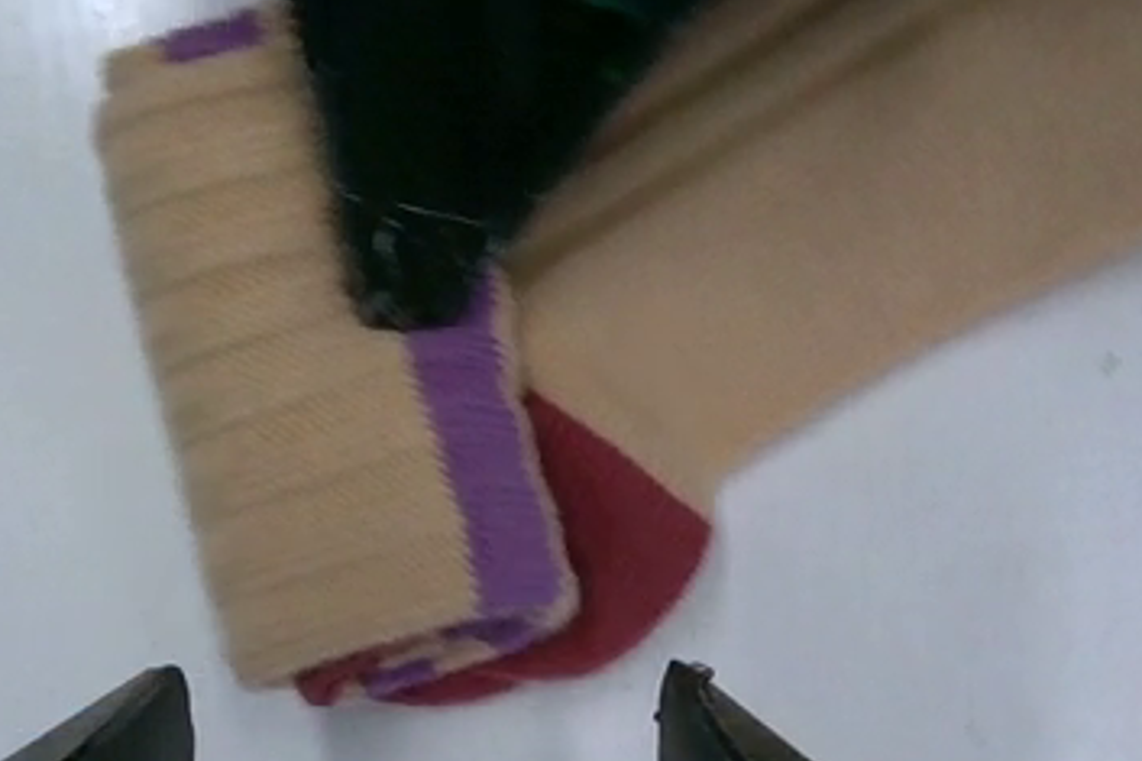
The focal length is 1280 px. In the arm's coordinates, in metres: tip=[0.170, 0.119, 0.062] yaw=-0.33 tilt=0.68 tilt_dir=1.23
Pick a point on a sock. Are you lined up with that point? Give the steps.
Sock: pixel (1059, 8)
Going straight down, the gripper lands at: (423, 650)
Error right in the image ≈ 0.089 m
Error up in the image ≈ 0.088 m
Image right, in the arm's axes = (cos(yaw), sin(yaw)) = (cos(-0.33), sin(-0.33)) = (0.946, -0.324)
Image up, in the arm's axes = (-sin(yaw), cos(yaw)) = (0.324, 0.946)
Move = error right · image right + error up · image up = 0.089 · (0.946, -0.324) + 0.088 · (0.324, 0.946) = (0.113, 0.054) m
Target = tip + move = (0.170, 0.119) + (0.113, 0.054) = (0.283, 0.173) m
Distance to move = √(0.113² + 0.054²) = 0.125 m
Lined up (within 0.02 m)? 0.125 ≥ 0.02, so no
